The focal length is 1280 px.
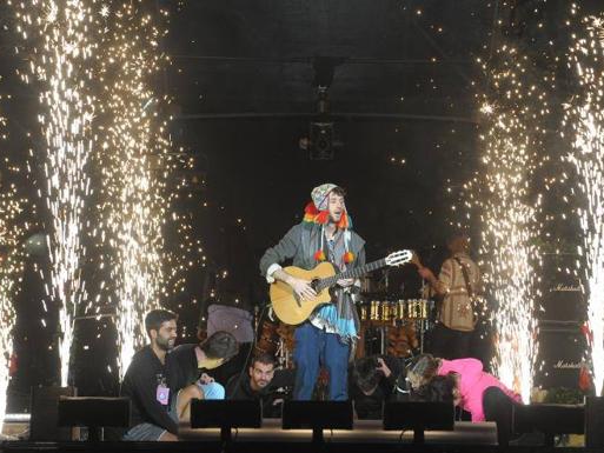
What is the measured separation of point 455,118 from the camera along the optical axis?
835 inches

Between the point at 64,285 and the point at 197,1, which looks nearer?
the point at 64,285

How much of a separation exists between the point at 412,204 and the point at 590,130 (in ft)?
29.3

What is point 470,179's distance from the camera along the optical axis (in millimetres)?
23723

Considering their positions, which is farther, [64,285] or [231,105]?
[231,105]

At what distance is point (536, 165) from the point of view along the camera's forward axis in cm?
1961

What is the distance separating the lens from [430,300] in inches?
754

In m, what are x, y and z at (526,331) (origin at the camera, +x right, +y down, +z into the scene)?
(3.06, 1.43, 17.38)

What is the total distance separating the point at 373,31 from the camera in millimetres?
19268

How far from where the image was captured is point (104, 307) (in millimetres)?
18825

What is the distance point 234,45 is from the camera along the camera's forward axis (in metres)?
20.2

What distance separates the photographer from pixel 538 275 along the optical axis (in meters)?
16.9

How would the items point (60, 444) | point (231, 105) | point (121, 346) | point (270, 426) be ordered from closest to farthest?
point (60, 444) < point (270, 426) < point (121, 346) < point (231, 105)

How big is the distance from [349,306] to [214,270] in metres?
11.4

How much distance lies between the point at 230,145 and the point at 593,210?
1029 cm

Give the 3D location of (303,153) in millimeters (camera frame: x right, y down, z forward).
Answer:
(23, -1441, 25252)

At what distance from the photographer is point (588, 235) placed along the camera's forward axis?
1784 cm

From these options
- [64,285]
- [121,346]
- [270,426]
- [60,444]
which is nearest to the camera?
[60,444]

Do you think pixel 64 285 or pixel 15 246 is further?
pixel 15 246

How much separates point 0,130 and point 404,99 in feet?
26.9

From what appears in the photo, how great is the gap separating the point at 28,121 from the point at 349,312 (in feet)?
25.9

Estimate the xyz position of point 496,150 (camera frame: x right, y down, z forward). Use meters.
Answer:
(3.26, -1.28, 21.39)

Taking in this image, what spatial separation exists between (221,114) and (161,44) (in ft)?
5.86
